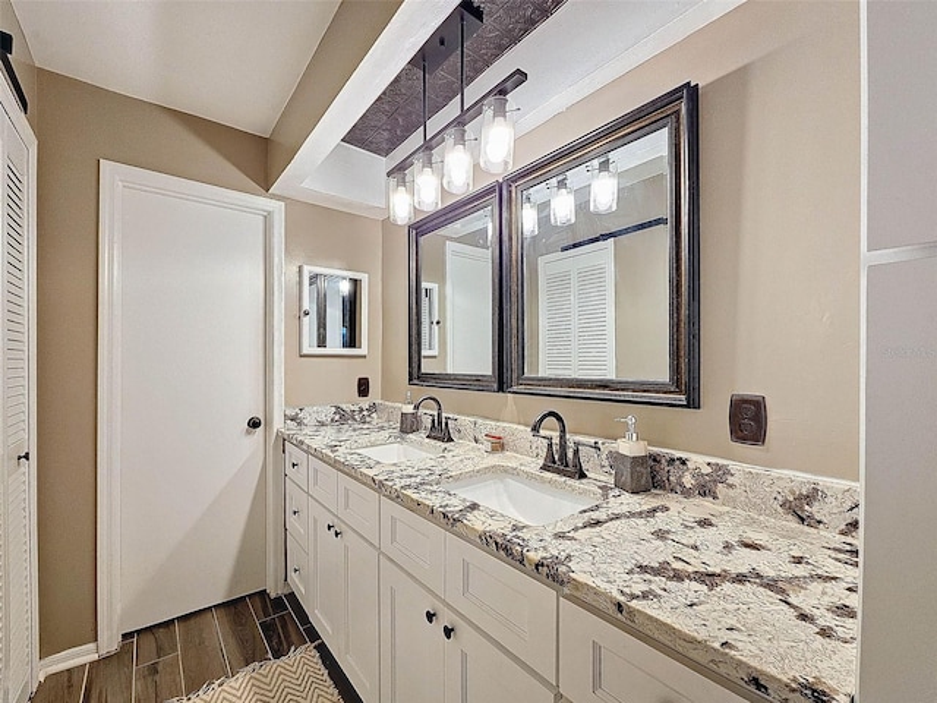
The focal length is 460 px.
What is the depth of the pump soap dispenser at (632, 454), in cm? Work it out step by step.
Opposite edges: (626, 415), (636, 494)
Real size ≈ 21.3 cm
Size in the image = √((636 − 626)² + (494 − 415)²) = 80 px
Distance = focal length × real size / size in the image = 460 × 21.3 / 80 = 122.5 cm
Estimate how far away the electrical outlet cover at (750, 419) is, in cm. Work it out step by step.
Opposite edges: (747, 393), (747, 445)
Real size ≈ 12.6 cm
Size in the image = 445 − 393 = 52 px
Distance = focal length × real size / size in the image = 460 × 12.6 / 52 = 111.5 cm
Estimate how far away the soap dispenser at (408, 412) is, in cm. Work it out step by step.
Opposite edges: (409, 391), (407, 434)
Real size ≈ 20.7 cm
Size in the image = √((409 − 407)² + (434 − 391)²) = 43 px
Distance = focal length × real size / size in the image = 460 × 20.7 / 43 = 221.4 cm
